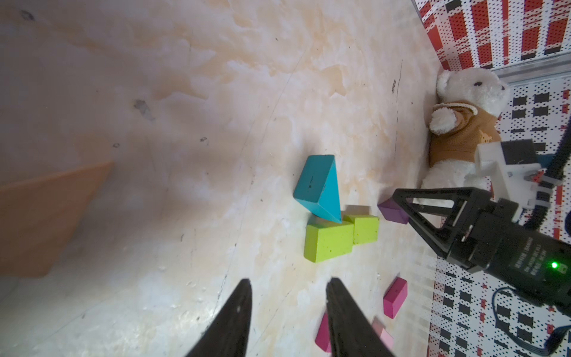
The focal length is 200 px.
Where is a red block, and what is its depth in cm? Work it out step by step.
Pixel: (395, 296)
Edge pixels: (385, 314), (405, 280)
Size in the image = sqrt((405 - 385)^2 + (314 - 280)^2) = 39 px
Real size: about 6.4 cm
Distance from the camera = focal length * real size / size in the image = 200 * 6.4 / 39 = 32.8 cm
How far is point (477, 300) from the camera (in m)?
0.510
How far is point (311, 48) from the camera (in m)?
0.180
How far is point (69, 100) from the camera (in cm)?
8.5
